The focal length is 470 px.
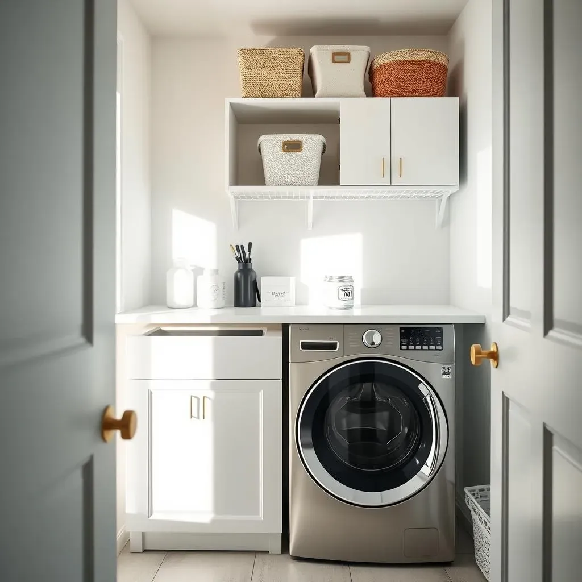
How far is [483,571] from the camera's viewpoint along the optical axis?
1.85 meters

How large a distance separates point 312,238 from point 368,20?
3.72 feet

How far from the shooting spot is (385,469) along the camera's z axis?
195cm

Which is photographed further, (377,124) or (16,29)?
(377,124)

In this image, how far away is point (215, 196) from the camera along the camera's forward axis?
2.61m

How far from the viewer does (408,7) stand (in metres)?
2.29

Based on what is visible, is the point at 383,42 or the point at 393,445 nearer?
the point at 393,445

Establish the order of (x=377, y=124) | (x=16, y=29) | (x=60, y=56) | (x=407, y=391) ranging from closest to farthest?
(x=16, y=29), (x=60, y=56), (x=407, y=391), (x=377, y=124)

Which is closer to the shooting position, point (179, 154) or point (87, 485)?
point (87, 485)

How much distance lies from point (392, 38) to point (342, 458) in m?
2.17

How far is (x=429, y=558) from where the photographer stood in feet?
6.40

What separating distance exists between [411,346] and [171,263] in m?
1.40

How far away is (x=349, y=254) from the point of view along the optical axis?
2.62 metres

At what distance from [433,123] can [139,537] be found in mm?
2308

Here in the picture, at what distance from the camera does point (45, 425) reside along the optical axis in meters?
0.58

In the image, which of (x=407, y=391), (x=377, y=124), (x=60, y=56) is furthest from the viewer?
(x=377, y=124)

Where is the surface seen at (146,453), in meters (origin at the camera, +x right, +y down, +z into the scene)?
(-0.60, 0.67, 1.96)

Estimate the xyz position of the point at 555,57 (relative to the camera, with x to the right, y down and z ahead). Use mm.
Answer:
(465, -411, 834)

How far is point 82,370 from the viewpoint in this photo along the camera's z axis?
27.0 inches

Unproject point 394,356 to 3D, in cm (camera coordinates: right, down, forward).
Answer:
(42, 27, 194)

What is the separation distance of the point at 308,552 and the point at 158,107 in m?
2.32

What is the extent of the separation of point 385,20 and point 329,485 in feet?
7.34

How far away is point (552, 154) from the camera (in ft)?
2.78
